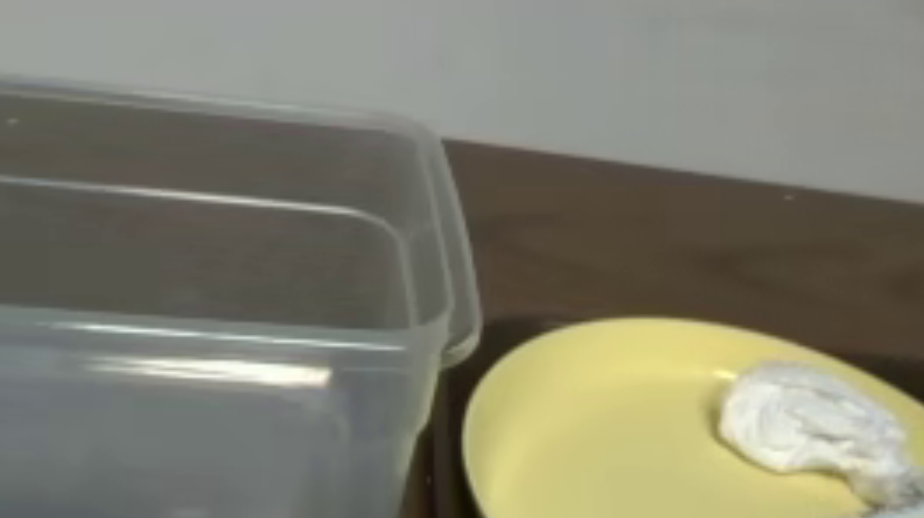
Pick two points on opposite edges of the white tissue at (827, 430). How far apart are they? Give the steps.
Physical size ≈ 6.2 cm
Opposite edges: (725, 396), (907, 457)
Size in the image = √((907 - 725)² + (457 - 396)²) = 192 px
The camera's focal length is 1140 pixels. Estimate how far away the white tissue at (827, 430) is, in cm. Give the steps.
Depth = focal length × physical size / size in the image = 1140 × 6.2 / 192 = 36.8 cm
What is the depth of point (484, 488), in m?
0.352
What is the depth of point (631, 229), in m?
0.547
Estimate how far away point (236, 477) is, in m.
0.274
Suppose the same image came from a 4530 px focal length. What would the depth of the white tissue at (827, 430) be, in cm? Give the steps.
Depth = focal length × physical size / size in the image = 4530 × 6.2 / 192 = 146.3 cm
